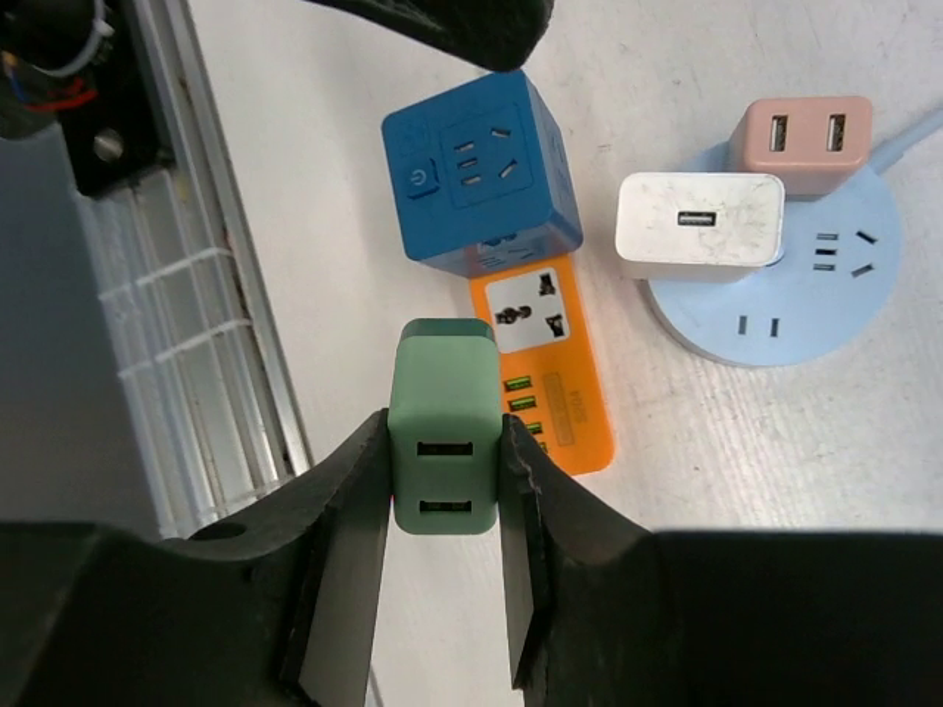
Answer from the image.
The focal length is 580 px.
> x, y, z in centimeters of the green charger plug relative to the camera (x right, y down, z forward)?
(-0.6, 1.3, 12.7)
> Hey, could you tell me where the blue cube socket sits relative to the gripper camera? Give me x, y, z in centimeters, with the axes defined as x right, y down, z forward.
(0.2, -7.5, 20.9)
